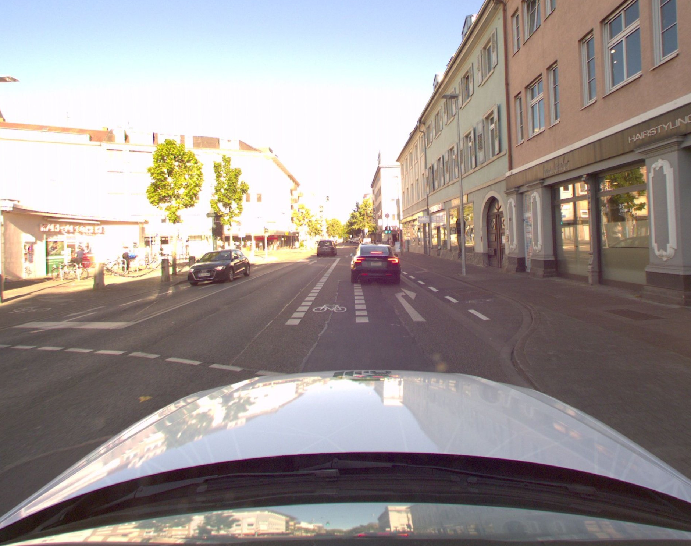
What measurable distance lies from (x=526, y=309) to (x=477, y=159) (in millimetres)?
12065

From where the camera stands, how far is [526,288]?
9682mm

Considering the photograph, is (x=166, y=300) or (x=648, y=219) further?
(x=166, y=300)

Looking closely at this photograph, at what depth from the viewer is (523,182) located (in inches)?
497

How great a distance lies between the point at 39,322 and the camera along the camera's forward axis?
9.45 metres

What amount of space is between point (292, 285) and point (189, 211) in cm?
972

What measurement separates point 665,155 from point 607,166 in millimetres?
1816

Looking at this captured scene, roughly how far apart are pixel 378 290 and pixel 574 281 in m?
5.71

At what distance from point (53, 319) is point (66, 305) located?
2.26 m

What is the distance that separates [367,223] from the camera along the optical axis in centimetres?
7518

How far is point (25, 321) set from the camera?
31.6ft

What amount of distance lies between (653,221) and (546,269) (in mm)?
4542

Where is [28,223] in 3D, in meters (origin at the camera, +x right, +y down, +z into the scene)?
(-17.83, -2.81, 20.56)

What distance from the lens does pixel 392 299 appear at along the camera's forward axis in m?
9.64

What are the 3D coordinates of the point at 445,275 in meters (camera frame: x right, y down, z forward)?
(4.21, 0.04, 14.79)

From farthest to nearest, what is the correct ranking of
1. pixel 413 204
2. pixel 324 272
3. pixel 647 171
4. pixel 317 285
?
pixel 413 204, pixel 324 272, pixel 317 285, pixel 647 171

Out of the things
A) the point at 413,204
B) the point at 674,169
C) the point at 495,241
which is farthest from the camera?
the point at 413,204

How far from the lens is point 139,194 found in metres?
52.7

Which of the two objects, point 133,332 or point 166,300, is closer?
point 133,332

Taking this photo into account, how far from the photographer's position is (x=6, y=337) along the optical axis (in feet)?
25.5

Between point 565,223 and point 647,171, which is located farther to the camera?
point 565,223

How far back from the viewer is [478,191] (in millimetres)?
17431

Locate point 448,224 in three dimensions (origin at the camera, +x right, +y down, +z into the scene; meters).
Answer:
(6.90, -3.24, 23.40)
